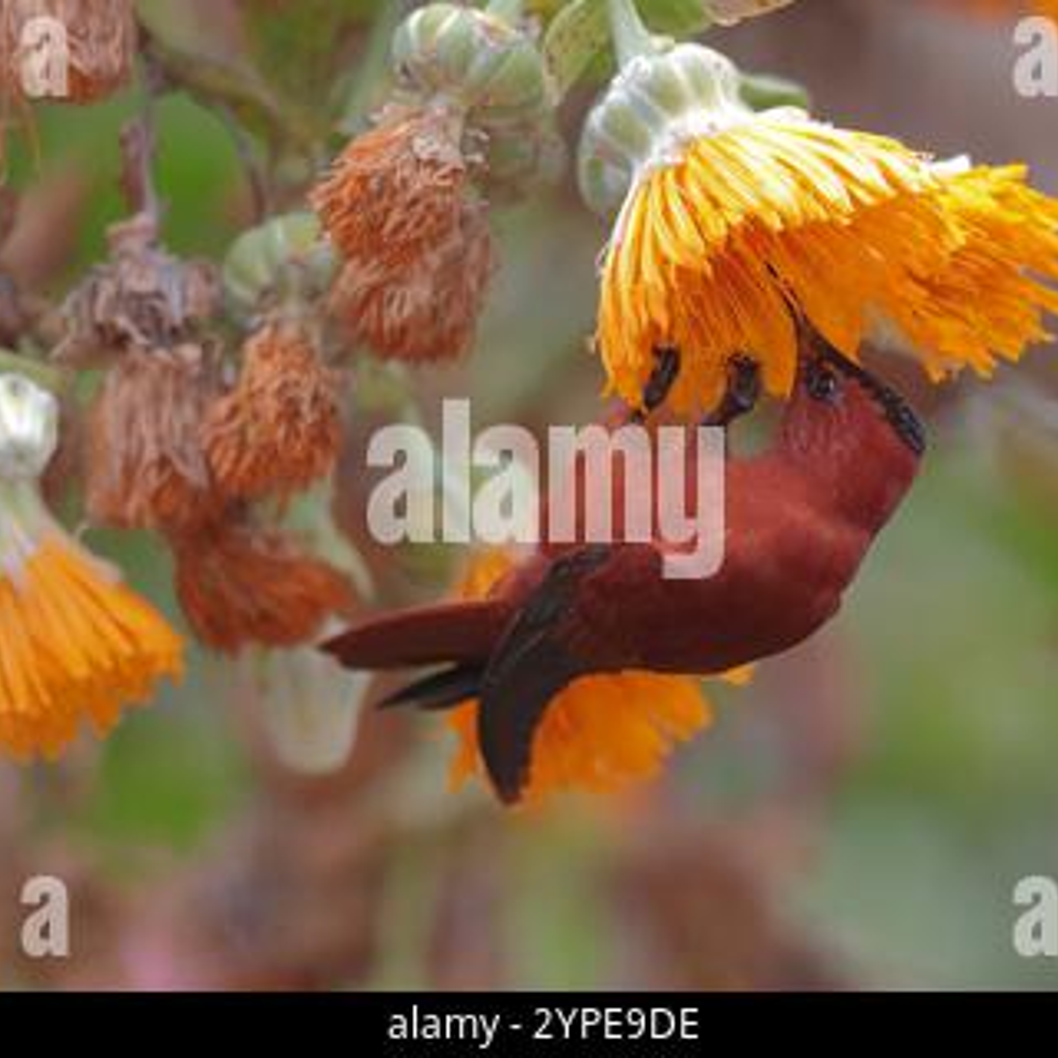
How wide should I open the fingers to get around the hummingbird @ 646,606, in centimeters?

3.2 cm

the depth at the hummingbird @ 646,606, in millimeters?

764 mm

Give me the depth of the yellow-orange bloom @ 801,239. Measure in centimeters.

75.4 cm

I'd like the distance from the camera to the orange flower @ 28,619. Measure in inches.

32.2 in

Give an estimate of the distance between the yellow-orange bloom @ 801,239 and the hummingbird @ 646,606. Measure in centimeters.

6.0 cm

